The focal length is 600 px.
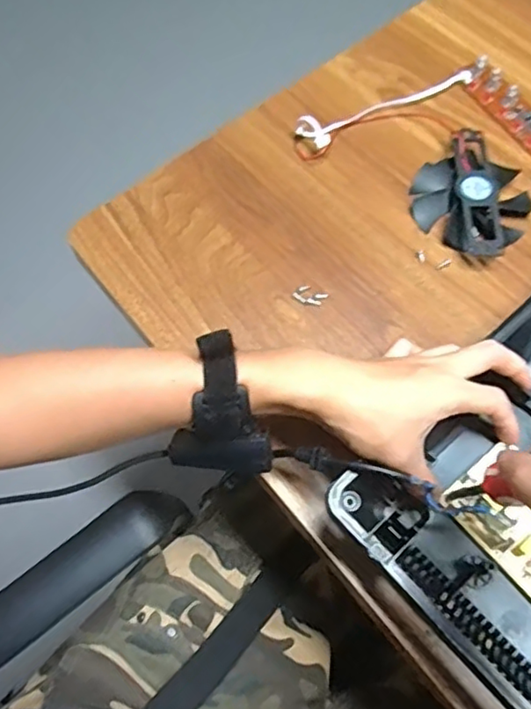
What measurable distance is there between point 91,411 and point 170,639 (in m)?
0.31

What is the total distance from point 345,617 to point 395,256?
0.37 m

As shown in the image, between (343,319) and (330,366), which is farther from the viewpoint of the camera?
(343,319)

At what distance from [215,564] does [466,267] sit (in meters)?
0.36

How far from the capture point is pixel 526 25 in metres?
0.67

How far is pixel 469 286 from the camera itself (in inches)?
20.98

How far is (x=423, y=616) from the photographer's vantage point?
423 mm

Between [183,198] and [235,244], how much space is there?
0.234 feet

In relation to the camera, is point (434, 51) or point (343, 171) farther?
point (434, 51)

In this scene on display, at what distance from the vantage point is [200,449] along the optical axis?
0.41m

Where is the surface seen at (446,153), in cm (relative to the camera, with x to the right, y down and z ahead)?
(17.2, -19.4, 58.9)

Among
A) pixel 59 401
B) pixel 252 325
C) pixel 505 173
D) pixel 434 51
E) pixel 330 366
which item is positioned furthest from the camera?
pixel 434 51

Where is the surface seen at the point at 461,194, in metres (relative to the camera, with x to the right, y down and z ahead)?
(0.172, -0.142, 0.546)

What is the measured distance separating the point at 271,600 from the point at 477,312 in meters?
0.33

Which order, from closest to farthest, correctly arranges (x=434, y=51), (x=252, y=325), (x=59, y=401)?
(x=59, y=401) → (x=252, y=325) → (x=434, y=51)

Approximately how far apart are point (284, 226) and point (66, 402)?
0.29 m

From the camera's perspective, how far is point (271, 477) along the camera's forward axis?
0.46 meters

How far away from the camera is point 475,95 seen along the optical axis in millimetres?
620

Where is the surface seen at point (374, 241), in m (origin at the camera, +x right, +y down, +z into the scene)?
(0.097, -0.103, 0.553)

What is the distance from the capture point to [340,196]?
570 mm

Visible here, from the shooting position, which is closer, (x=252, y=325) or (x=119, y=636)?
(x=252, y=325)

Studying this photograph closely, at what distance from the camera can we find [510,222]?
556 mm

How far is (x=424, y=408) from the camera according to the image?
1.293 feet
